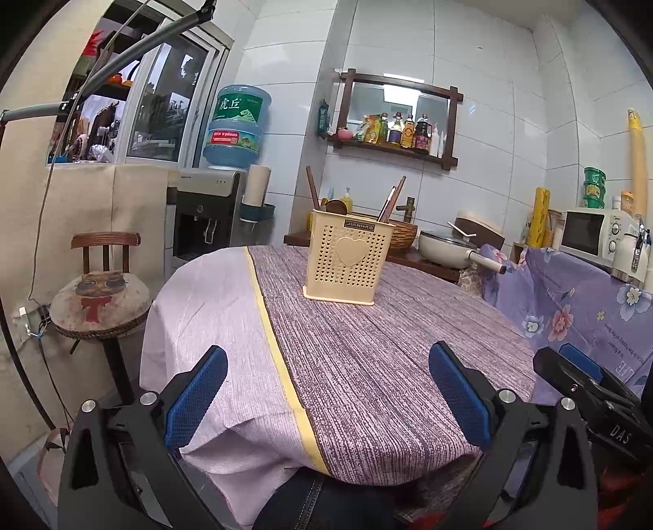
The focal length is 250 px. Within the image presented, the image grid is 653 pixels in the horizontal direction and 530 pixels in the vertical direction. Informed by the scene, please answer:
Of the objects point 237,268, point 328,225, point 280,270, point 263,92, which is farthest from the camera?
point 263,92

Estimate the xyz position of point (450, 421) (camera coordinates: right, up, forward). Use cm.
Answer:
(12.0, -14.4, 19.1)

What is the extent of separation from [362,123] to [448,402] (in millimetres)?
1490

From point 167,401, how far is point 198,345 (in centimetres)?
20.6

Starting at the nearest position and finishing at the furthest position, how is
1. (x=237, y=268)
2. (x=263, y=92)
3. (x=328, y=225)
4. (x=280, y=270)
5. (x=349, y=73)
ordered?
(x=328, y=225) < (x=237, y=268) < (x=280, y=270) < (x=263, y=92) < (x=349, y=73)

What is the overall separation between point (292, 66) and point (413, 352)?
134.8 centimetres

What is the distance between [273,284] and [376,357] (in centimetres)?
25.6

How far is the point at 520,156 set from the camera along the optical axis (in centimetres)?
110.6

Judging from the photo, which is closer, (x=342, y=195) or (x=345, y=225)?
(x=345, y=225)

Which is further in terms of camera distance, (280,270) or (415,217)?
(415,217)

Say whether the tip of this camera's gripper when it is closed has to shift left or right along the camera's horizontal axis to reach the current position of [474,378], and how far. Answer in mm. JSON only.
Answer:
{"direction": "right", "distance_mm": 54}

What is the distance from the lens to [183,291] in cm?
35.9

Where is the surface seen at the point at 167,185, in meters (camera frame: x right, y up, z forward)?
(-0.699, 0.387, 0.883)

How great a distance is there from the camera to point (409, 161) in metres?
1.30

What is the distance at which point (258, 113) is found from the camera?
2.919ft

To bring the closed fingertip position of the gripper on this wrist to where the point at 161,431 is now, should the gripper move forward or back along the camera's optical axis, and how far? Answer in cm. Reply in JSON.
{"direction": "back", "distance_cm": 7.9}

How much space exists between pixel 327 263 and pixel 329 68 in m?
1.26

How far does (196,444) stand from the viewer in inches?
6.68

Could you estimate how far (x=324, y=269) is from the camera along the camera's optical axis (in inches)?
16.74

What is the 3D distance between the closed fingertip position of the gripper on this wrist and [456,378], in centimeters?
7.1

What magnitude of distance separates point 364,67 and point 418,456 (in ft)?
5.97

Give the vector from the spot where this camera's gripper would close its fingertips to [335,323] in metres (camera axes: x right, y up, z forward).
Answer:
(0.012, -0.039, 0.235)

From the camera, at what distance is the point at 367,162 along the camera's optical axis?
1364 millimetres

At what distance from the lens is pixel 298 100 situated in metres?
0.98

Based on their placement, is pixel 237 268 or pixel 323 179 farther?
pixel 323 179

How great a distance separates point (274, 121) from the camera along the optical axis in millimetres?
1035

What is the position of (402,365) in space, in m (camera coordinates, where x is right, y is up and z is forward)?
(0.092, -0.113, 0.283)
